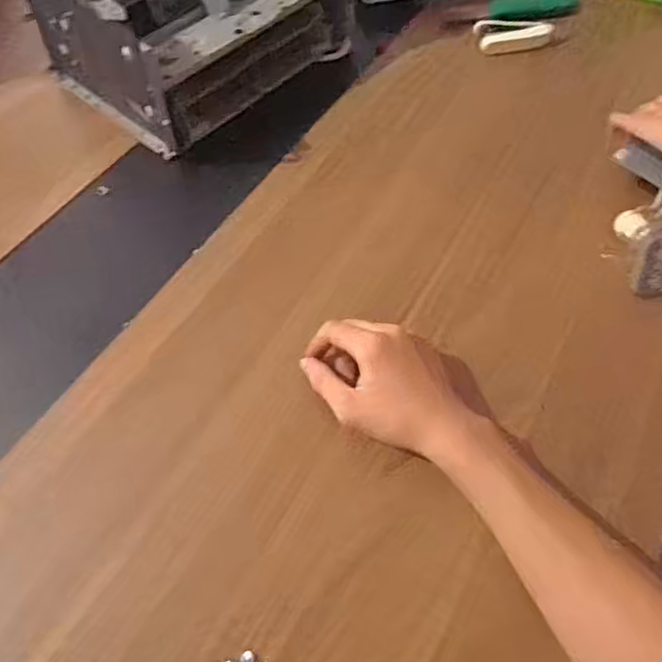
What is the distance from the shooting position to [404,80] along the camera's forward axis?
714mm

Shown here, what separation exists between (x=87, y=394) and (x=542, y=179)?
47.5cm

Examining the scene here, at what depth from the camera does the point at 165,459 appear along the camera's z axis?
1.591ft

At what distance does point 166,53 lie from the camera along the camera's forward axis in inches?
23.72

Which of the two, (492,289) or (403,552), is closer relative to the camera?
(403,552)

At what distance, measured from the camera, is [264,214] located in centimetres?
59.6

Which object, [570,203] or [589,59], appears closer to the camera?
[570,203]

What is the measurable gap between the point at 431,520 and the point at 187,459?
18.3 centimetres

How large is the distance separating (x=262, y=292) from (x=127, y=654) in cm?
28.1

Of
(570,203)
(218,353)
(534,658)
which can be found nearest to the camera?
(534,658)

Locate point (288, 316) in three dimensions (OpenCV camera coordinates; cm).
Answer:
(-3.7, -1.6, 54.9)

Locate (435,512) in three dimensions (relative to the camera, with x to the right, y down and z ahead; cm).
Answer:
(7.2, 12.1, 44.8)

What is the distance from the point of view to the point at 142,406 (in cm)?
50.6

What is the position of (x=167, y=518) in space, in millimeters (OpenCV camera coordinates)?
(-115, 128, 461)

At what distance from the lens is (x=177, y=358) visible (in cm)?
53.1

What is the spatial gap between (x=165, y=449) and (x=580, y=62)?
65.7 centimetres

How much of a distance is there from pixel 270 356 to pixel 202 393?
6.2 cm

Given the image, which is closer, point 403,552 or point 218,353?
point 403,552

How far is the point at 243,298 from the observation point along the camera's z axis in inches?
22.02

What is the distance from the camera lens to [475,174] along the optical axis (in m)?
0.623

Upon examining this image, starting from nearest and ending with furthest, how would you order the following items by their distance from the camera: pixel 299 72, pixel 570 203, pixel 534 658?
1. pixel 534 658
2. pixel 570 203
3. pixel 299 72

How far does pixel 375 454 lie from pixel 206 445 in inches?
5.06

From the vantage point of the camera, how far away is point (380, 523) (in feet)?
1.474
